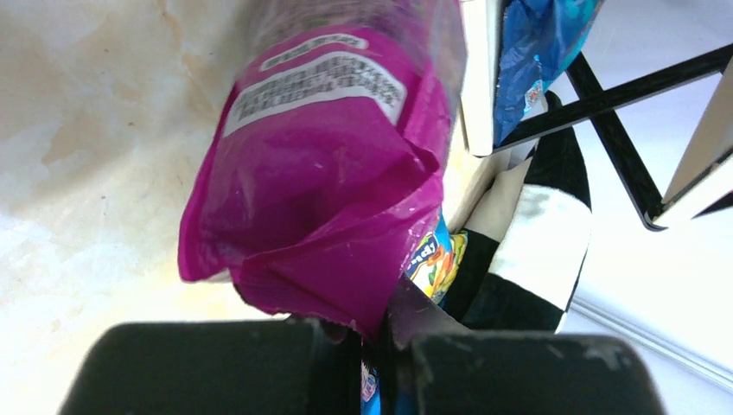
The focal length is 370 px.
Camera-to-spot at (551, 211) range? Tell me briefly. Roughly 52.9cm from the viewpoint.
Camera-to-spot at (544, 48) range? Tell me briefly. Roughly 29.9cm from the viewpoint.
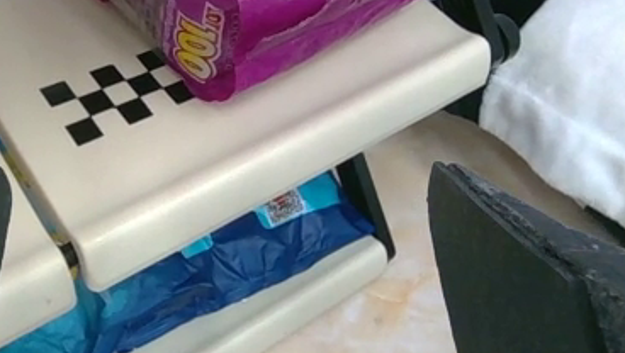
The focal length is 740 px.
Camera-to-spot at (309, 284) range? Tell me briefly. Roughly 51.1cm from the viewpoint.
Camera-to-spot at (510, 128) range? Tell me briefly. Roughly 55.1cm from the viewpoint.
